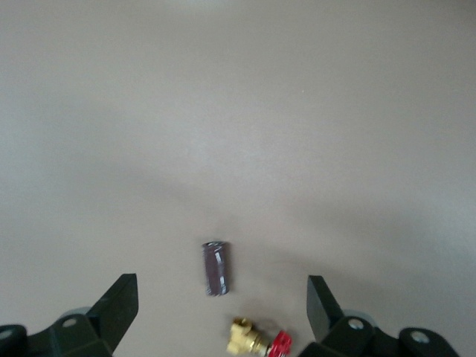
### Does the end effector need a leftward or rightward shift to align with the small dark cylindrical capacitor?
Confirmed: left.

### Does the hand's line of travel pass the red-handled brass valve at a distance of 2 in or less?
no

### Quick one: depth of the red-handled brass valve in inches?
Around 13.2 in.

